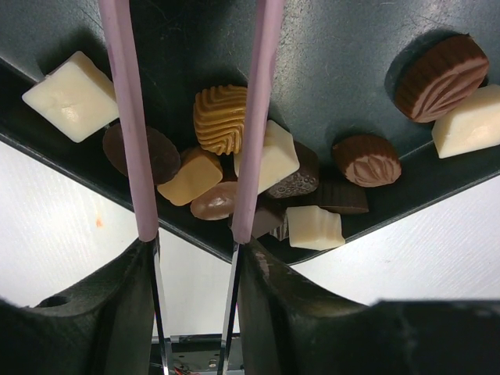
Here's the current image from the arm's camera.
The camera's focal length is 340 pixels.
Query: Would the gripper fingertips overshoot the white square at [72, 98] given a forward move of 2 in?
Result: Yep
Query: To get to the white square at [72, 98] in this view, which way must the chocolate at [444, 76] slide, left or right?
Result: left
